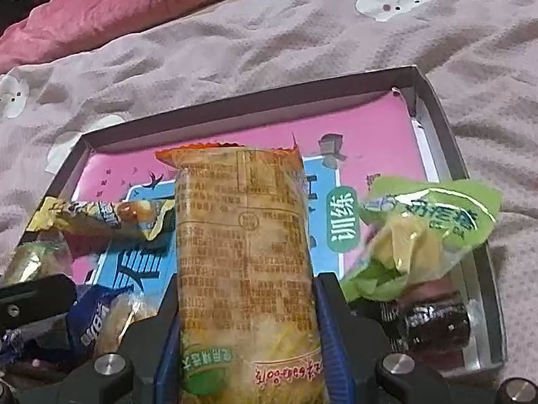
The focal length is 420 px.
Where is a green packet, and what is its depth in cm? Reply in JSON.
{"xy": [423, 233], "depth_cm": 16.4}
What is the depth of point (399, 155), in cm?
26.1
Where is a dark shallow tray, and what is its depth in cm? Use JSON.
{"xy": [439, 128], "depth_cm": 24.3}
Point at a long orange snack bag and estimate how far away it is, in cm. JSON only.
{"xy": [244, 267], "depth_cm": 10.5}
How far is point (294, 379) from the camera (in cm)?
9.1
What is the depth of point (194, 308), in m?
0.10
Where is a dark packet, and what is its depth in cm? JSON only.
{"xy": [437, 321], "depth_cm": 15.3}
